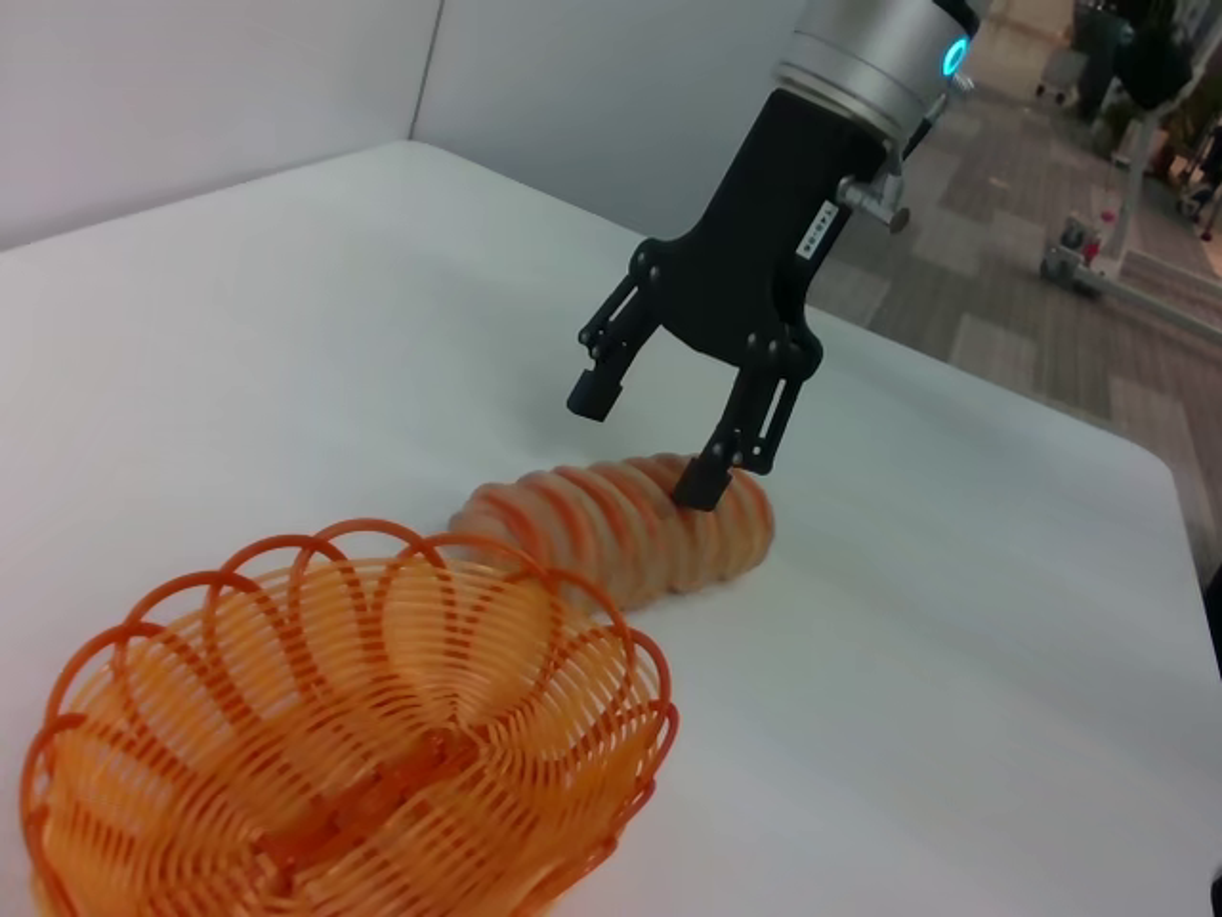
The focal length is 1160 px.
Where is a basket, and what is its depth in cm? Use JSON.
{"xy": [409, 730], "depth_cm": 33.4}
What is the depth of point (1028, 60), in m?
5.623
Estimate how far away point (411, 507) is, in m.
0.451
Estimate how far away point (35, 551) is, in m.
0.367
